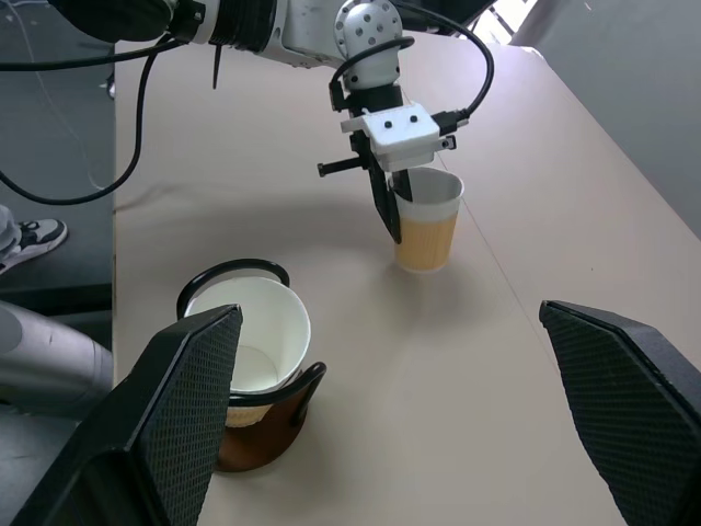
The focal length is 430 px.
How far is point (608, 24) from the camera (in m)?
1.042
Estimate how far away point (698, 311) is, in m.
0.570
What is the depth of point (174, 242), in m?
0.401
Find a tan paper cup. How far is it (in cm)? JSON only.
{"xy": [429, 216], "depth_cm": 39.1}
